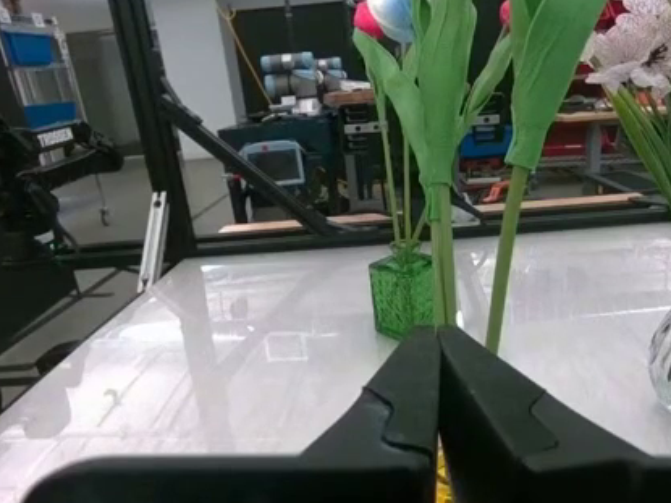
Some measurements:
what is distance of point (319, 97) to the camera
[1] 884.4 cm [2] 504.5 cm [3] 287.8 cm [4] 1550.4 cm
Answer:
[3] 287.8 cm
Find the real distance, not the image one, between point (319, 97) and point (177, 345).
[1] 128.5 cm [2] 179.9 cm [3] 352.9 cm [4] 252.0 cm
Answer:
[4] 252.0 cm
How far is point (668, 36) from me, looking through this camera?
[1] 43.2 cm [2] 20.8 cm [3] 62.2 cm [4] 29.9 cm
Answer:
[2] 20.8 cm
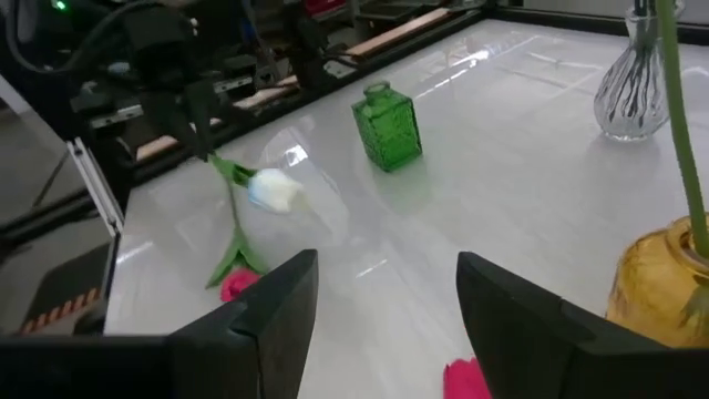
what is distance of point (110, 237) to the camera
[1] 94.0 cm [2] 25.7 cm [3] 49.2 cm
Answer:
[3] 49.2 cm
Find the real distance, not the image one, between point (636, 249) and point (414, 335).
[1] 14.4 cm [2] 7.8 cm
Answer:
[1] 14.4 cm
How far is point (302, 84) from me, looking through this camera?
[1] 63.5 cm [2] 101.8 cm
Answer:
[1] 63.5 cm
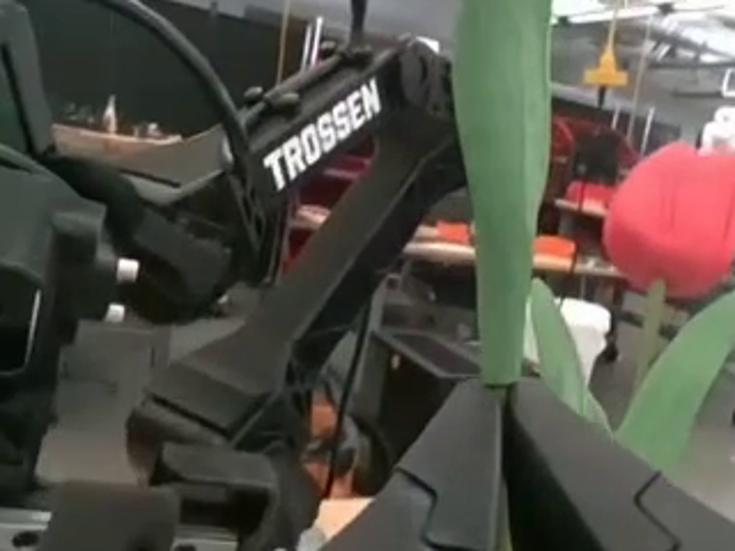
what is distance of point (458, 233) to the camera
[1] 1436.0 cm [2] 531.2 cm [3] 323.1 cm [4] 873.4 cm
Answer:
[3] 323.1 cm
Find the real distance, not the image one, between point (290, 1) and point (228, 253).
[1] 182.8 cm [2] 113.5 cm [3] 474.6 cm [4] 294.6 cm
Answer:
[3] 474.6 cm
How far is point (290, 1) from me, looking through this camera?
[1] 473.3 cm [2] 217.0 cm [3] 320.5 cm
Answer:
[1] 473.3 cm
